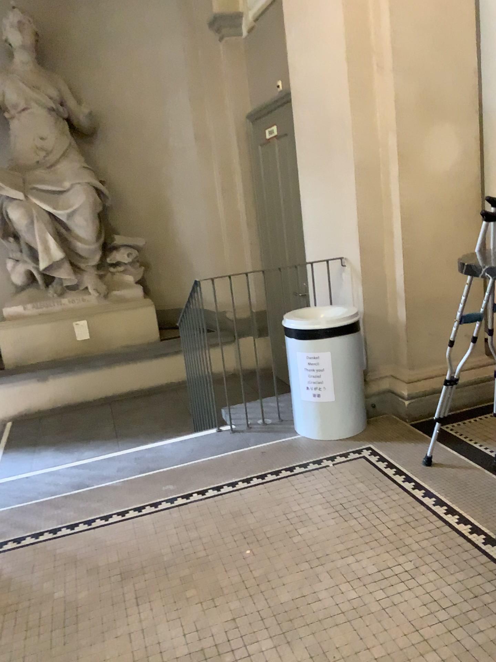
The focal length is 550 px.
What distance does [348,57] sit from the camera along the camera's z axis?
124 inches

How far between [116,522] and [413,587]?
139cm

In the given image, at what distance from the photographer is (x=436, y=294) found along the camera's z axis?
3.34 m

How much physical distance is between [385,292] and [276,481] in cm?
133

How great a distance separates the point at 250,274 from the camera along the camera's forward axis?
136 inches

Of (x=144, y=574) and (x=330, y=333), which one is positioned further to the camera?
(x=330, y=333)

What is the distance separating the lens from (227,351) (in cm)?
345

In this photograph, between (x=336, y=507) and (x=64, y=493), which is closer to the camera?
(x=336, y=507)

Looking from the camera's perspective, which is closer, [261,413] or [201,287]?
[201,287]

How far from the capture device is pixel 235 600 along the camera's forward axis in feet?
6.59

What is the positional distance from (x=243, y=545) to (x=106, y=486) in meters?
0.99

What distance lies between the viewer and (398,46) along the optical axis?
3.02 m

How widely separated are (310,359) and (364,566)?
3.99ft

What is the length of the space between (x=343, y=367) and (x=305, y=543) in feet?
3.75

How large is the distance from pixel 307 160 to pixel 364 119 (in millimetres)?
547

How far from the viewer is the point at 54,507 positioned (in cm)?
283

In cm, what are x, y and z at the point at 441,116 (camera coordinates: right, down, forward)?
(110, -121, 315)

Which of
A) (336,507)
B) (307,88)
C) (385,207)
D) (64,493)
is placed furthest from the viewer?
(307,88)

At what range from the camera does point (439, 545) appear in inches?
85.5

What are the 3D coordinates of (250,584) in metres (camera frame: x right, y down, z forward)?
(0.01, 0.96, 2.08)

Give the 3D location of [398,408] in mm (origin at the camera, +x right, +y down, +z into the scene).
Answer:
(907, 484, 3365)

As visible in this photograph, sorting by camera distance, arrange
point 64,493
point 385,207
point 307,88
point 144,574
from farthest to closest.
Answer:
point 307,88 > point 385,207 > point 64,493 > point 144,574

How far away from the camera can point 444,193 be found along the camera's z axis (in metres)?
3.25
